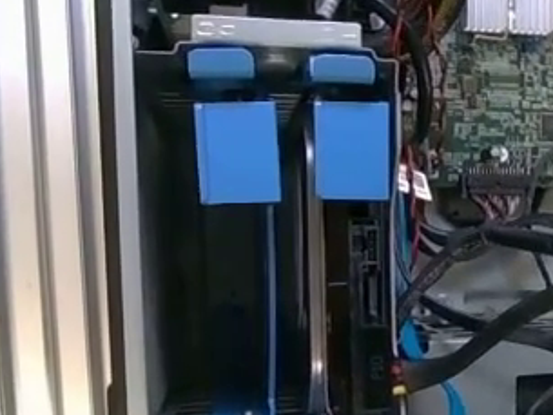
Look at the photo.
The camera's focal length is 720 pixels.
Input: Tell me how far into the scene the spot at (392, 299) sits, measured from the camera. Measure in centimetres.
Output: That's 20.0 centimetres.
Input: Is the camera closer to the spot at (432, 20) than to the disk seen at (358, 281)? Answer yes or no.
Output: no
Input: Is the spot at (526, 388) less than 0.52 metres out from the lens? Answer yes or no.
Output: yes
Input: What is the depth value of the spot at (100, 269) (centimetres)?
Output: I'd estimate 33.6 centimetres.
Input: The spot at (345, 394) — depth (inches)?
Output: Somewhere near 7.8 inches.
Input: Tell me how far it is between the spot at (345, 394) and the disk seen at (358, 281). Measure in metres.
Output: About 0.032 metres, straight-line.
